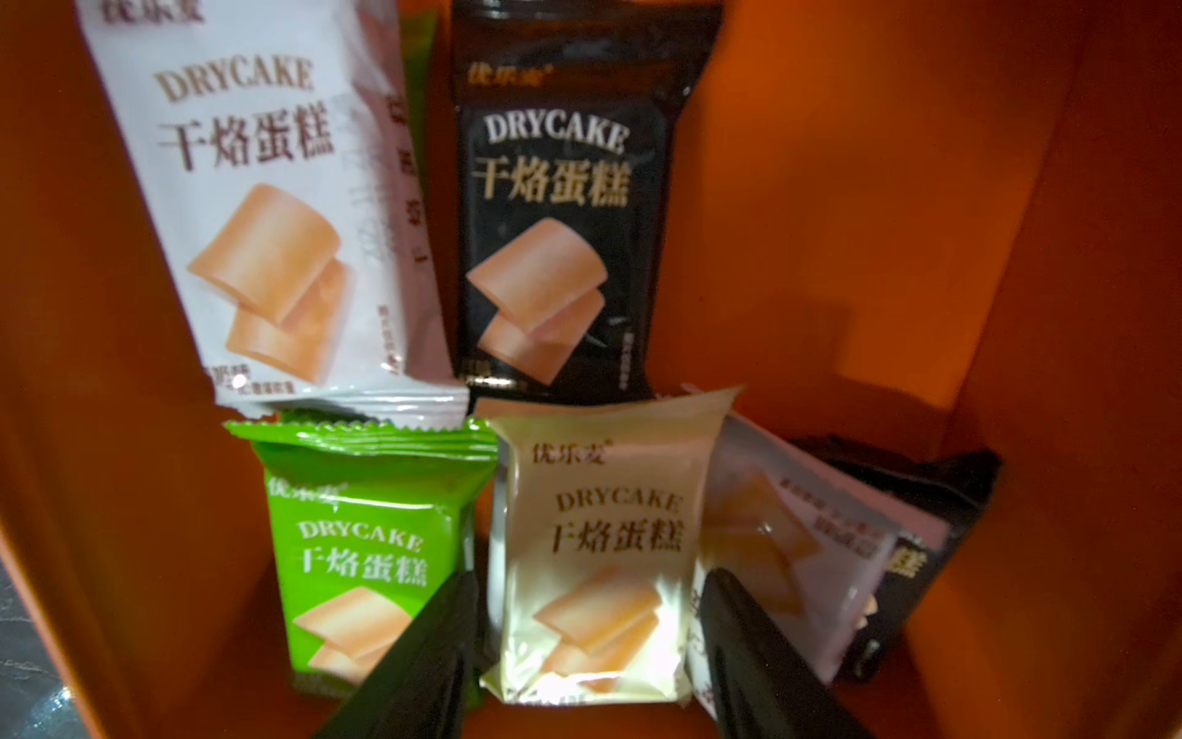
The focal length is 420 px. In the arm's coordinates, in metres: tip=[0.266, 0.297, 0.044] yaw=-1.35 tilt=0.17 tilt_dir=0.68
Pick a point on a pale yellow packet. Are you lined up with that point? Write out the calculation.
Pale yellow packet: at (607, 511)
Going straight down, the gripper lands at: (586, 591)
Offset right in the image ≈ 0.004 m
Offset up in the image ≈ 0.019 m
Image right, in the arm's axes = (cos(yaw), sin(yaw)) = (cos(-1.35), sin(-1.35)) = (0.219, -0.976)
Image up, in the arm's axes = (-sin(yaw), cos(yaw)) = (0.976, 0.219)
Move = offset right × image right + offset up × image up = 0.004 × (0.219, -0.976) + 0.019 × (0.976, 0.219) = (0.019, 0.000) m
Goal = tip + move = (0.266, 0.297) + (0.019, 0.000) = (0.285, 0.297) m
Distance to move = √(0.019² + 0.000²) = 0.019 m
Lined up (within 0.02 m)? 0.019 < 0.02, so yes
